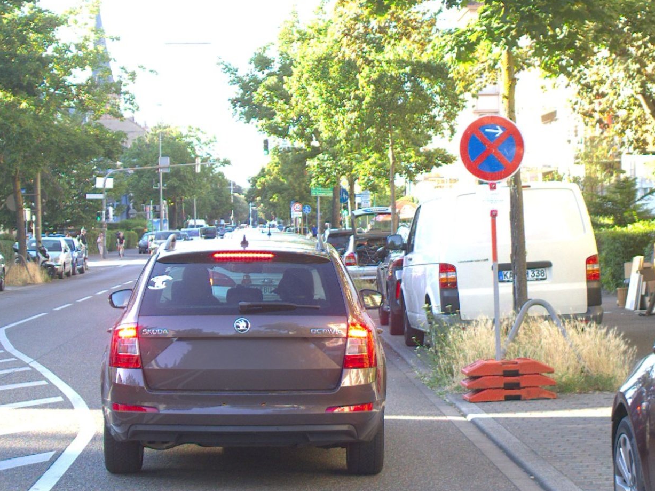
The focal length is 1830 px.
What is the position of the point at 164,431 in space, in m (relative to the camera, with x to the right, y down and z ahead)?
(-0.91, 1.04, 10.23)

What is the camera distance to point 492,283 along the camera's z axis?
19884 mm

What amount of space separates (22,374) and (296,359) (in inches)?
378

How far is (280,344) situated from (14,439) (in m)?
3.71

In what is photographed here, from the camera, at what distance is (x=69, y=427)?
14242 mm

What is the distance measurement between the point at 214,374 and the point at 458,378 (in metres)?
7.82

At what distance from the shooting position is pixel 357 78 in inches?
1408

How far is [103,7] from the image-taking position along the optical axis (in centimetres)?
6022

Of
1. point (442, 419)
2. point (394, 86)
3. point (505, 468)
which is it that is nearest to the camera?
point (505, 468)

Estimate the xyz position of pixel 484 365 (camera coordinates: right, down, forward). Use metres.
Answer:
(1.47, 1.12, 17.12)

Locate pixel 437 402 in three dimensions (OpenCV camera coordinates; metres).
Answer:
(0.99, 1.41, 16.54)

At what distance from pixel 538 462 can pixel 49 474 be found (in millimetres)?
3193

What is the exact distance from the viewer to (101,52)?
182ft

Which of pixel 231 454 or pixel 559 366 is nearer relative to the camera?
pixel 231 454

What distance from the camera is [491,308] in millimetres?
19880

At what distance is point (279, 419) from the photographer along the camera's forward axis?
10151 millimetres

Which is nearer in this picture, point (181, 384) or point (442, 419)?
point (181, 384)

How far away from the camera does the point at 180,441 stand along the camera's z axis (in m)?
10.2

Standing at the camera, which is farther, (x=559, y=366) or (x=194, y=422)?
(x=559, y=366)

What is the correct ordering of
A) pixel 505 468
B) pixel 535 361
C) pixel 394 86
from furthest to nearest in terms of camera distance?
1. pixel 394 86
2. pixel 535 361
3. pixel 505 468

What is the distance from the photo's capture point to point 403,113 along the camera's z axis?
1440 inches

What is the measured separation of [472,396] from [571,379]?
92 centimetres

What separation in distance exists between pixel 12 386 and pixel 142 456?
23.2 ft
